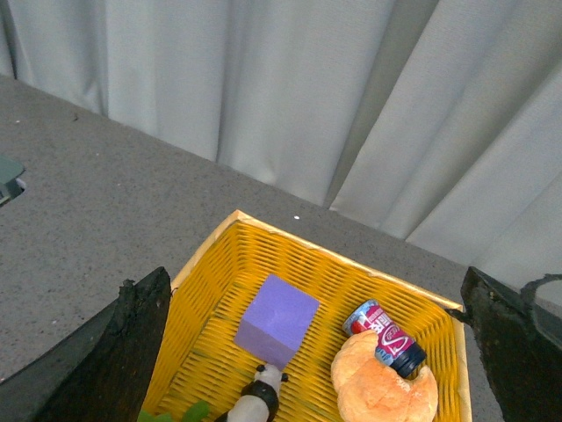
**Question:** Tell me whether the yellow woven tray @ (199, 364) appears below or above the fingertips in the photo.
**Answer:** The yellow woven tray @ (199, 364) appears below the fingertips in the photo.

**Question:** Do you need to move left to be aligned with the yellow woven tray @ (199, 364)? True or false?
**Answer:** True

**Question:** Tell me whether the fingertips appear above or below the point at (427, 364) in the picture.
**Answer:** In the picture, the fingertips are above the point at (427, 364).

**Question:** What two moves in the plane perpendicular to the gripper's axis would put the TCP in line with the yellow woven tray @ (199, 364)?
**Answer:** Move 8.9cm left and 22.8cm down.

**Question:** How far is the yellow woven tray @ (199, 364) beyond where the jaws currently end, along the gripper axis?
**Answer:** 14.4cm in the pointing direction.

